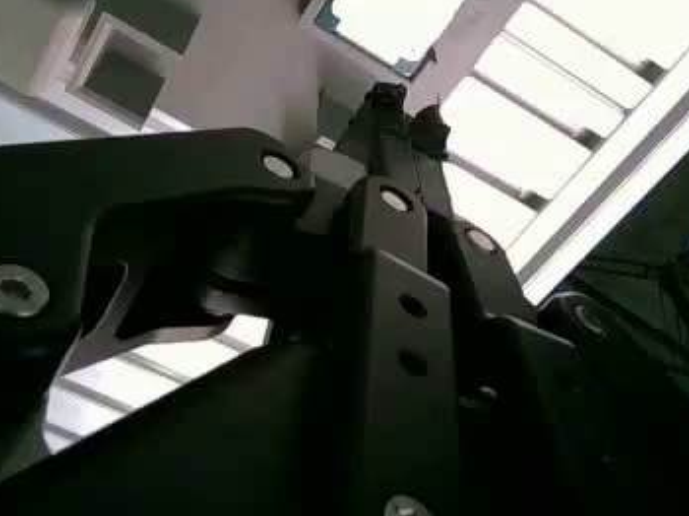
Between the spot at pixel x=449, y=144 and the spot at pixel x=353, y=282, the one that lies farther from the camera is the spot at pixel x=449, y=144.
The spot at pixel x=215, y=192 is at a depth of 0.103 m.
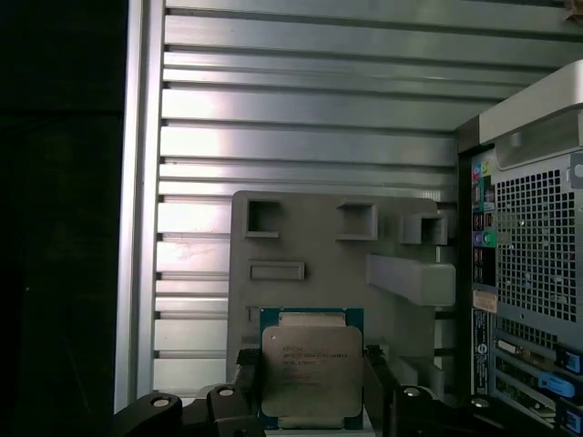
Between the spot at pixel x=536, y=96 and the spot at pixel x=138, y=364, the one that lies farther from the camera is the spot at pixel x=138, y=364.
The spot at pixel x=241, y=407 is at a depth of 0.099 m.
